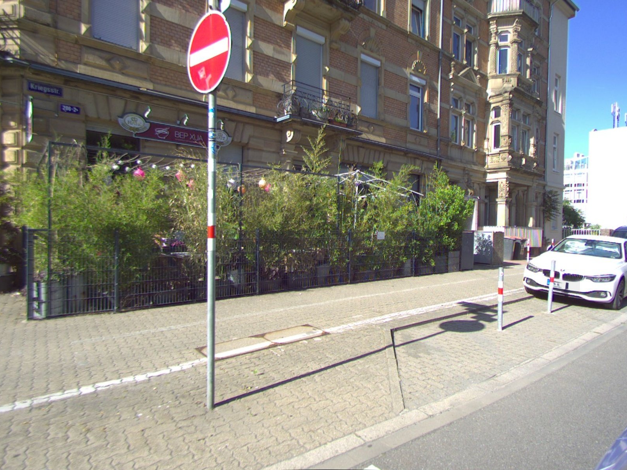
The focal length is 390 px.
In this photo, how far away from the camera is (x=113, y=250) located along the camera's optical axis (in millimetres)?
6371

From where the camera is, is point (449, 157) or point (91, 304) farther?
point (449, 157)

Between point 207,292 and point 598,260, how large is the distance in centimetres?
791

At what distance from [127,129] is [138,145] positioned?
41 centimetres

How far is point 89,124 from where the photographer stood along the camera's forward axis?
9.11 metres

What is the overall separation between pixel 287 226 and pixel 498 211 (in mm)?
15833

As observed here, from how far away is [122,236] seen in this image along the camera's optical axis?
6.45 meters

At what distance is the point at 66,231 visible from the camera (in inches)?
241

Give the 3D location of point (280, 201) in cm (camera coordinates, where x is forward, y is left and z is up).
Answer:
(819, 67, 67)

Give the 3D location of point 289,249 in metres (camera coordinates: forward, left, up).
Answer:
(8.29, 0.50, -0.30)

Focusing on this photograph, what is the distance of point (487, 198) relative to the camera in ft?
66.4

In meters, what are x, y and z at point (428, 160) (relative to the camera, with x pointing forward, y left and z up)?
(16.29, -4.89, 3.06)

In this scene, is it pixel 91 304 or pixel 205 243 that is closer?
pixel 91 304

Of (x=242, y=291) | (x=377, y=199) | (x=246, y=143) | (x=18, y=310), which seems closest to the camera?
(x=18, y=310)

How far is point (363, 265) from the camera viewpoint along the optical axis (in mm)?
9831

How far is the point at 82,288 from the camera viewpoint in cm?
628

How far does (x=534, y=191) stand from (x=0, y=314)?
2213 cm

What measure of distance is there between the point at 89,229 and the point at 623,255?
10.6m

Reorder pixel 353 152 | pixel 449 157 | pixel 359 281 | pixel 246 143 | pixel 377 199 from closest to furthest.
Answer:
pixel 359 281 < pixel 377 199 < pixel 246 143 < pixel 353 152 < pixel 449 157

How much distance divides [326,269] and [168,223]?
3569mm

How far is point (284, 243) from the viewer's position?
8.32 m

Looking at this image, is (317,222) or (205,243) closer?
(205,243)

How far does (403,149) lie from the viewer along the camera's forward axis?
598 inches
